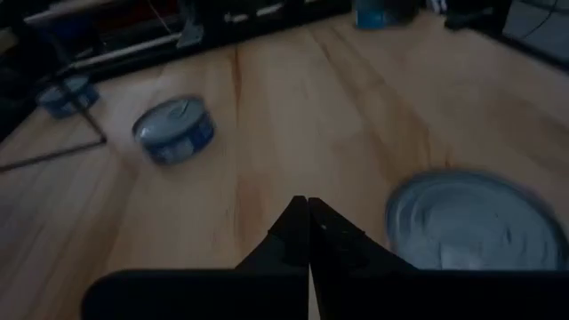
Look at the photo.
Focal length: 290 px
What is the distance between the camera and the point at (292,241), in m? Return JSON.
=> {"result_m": 0.070}
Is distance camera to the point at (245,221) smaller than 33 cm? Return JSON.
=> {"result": true}
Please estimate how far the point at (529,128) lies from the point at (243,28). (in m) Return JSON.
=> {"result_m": 0.478}
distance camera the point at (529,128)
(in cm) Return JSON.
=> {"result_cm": 24.1}
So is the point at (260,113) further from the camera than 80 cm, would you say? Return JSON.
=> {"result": false}
